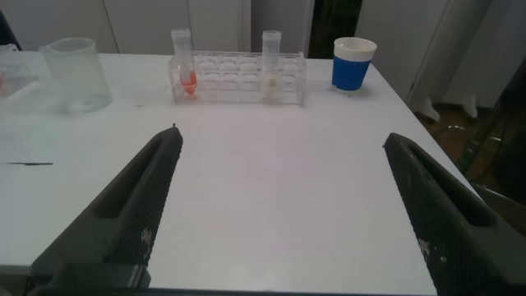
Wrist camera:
Determine the physical width of the blue-and-white paper cup.
6cm.
Checking: how far is the blue-and-white paper cup from my camera right now?
52cm.
Please, the length of the blue-and-white paper cup?
10cm.
